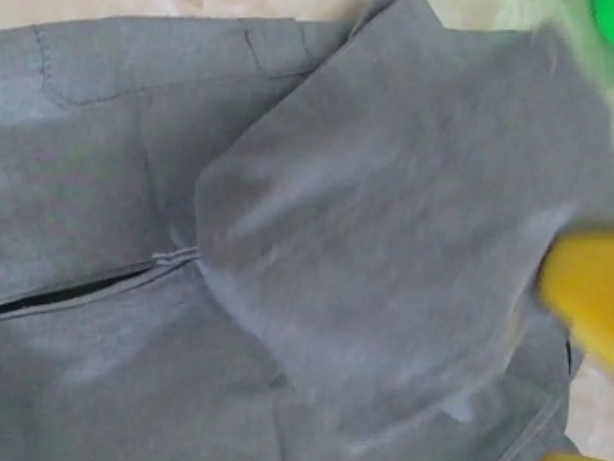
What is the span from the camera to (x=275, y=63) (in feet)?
0.985

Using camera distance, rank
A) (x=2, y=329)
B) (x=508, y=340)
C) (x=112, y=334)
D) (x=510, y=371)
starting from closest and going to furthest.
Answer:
(x=508, y=340)
(x=2, y=329)
(x=112, y=334)
(x=510, y=371)

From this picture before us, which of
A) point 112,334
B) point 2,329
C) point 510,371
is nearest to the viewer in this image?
point 2,329

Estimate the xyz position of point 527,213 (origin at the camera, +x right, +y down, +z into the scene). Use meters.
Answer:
(0.051, -0.004, 0.170)

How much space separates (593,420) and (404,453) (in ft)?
0.683

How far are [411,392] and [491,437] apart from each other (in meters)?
0.243

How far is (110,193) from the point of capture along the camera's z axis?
0.246 meters

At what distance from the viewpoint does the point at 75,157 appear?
0.238 meters

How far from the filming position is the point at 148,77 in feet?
0.845

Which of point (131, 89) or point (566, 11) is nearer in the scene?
point (131, 89)

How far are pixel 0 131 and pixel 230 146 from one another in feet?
0.272

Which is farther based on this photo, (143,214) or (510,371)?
(510,371)

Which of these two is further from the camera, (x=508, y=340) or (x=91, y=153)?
(x=91, y=153)

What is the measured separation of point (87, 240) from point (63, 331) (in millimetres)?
33

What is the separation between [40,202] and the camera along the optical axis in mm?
229

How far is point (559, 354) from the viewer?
0.459 m

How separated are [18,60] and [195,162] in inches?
3.09

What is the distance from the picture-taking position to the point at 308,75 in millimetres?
302

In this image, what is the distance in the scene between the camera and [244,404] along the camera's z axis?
0.963ft

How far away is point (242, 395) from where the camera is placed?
29.3cm

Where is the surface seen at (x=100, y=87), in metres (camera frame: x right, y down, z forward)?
(-0.076, -0.052, 0.243)

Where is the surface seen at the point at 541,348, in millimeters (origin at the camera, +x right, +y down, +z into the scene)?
(144, 73, 446)

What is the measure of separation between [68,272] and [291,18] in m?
0.154
